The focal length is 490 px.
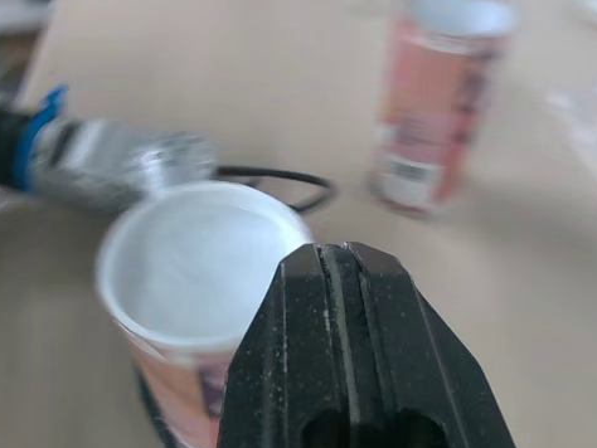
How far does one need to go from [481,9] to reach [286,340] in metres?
0.295

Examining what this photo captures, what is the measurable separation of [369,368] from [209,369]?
0.102 metres

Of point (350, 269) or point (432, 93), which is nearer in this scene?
point (350, 269)

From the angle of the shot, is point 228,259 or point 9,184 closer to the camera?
point 228,259

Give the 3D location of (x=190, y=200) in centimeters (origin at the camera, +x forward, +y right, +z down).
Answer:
(18.1, -4.0, -0.9)

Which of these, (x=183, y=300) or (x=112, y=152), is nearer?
(x=183, y=300)

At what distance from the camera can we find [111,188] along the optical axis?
1.030ft

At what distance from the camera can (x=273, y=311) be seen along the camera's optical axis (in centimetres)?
7.0

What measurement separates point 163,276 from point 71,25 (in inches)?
19.36

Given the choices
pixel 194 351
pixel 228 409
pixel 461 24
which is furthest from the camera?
pixel 461 24

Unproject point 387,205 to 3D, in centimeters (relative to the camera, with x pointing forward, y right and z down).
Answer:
(37.3, 6.7, -1.4)

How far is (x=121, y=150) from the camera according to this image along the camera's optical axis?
0.313 metres

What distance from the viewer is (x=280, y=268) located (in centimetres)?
7.9

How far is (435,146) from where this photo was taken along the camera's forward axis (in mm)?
330

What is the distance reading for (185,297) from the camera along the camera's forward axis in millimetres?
157

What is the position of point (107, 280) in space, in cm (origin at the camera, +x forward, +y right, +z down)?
(16.2, -6.3, 1.8)

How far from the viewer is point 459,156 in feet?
1.116

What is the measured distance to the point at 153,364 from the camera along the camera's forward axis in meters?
0.164

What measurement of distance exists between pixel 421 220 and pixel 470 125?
79mm

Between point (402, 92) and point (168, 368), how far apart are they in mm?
227

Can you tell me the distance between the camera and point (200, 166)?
11.79 inches

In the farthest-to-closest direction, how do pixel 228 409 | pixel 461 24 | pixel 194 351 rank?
pixel 461 24, pixel 194 351, pixel 228 409

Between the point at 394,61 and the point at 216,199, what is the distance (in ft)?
0.601
